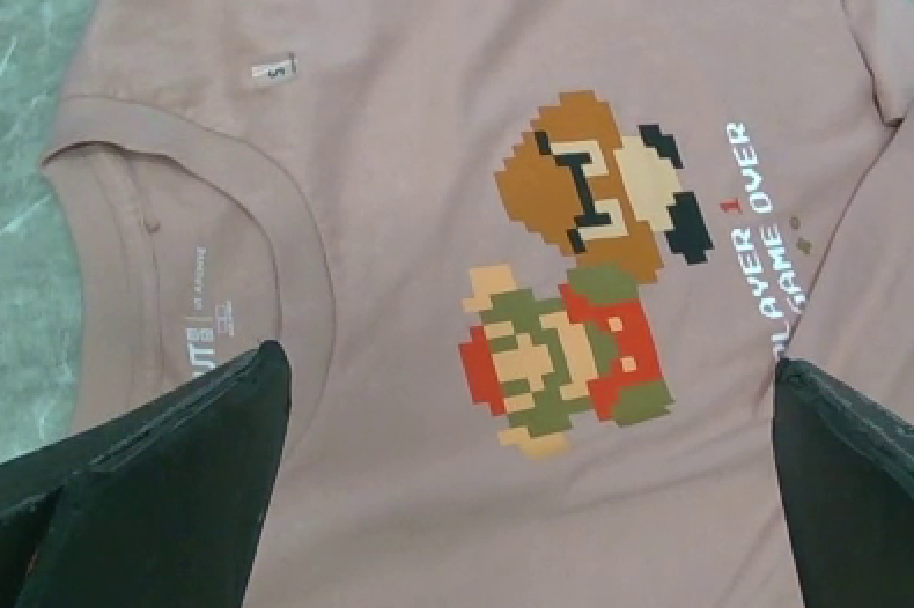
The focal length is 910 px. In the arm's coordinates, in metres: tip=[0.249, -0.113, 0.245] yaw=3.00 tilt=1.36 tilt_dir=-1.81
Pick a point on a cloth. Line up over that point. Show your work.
Cloth: at (537, 167)
Spot straight below the gripper: (291, 556)
Error right in the picture ~ 0.092 m
Error up in the picture ~ 0.192 m
Picture right, in the arm's axes = (cos(yaw), sin(yaw)) = (cos(3.00), sin(3.00)) = (-0.990, 0.141)
Picture up, in the arm's axes = (-sin(yaw), cos(yaw)) = (-0.141, -0.990)
Move = error right * picture right + error up * picture up = 0.092 * (-0.990, 0.141) + 0.192 * (-0.141, -0.990) = (-0.118, -0.177) m
Goal = tip + move = (0.249, -0.113) + (-0.118, -0.177) = (0.131, -0.290) m
Distance to move = sqrt((-0.118)**2 + (-0.177)**2) = 0.213 m
Lined up before moving (within 0.02 m)? 0.213 >= 0.02, so no
